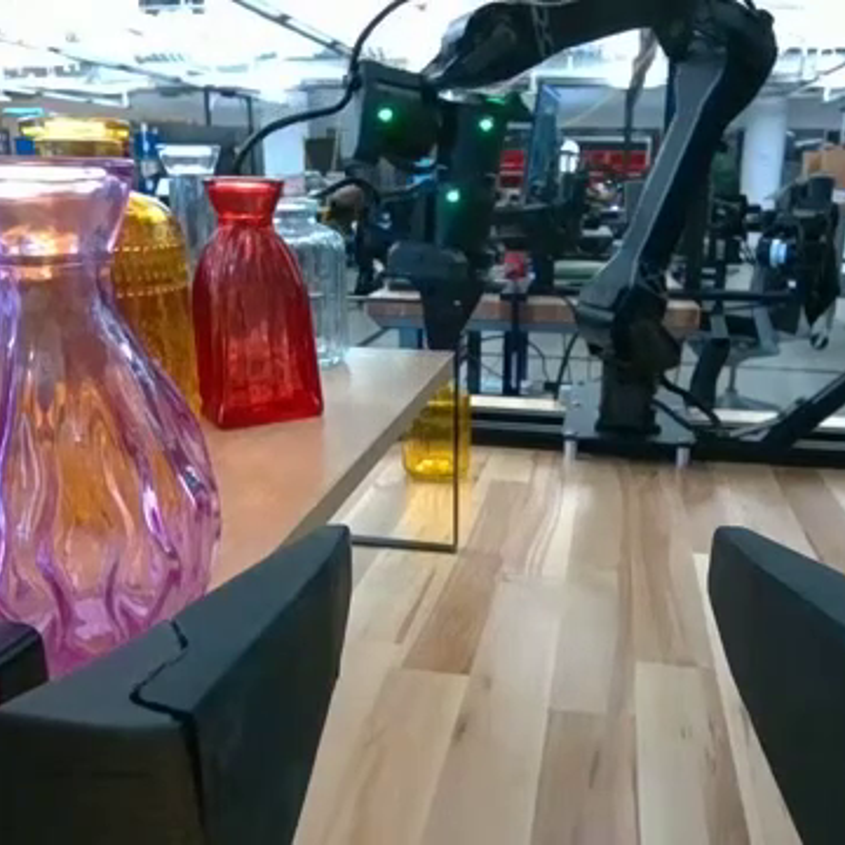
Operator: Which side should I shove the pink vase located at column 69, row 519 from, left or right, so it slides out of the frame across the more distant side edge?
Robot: Left
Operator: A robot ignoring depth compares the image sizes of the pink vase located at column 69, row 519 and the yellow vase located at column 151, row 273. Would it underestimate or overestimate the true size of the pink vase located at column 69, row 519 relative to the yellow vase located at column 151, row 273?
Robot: Overestimate
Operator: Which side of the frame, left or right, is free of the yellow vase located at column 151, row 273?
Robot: Right
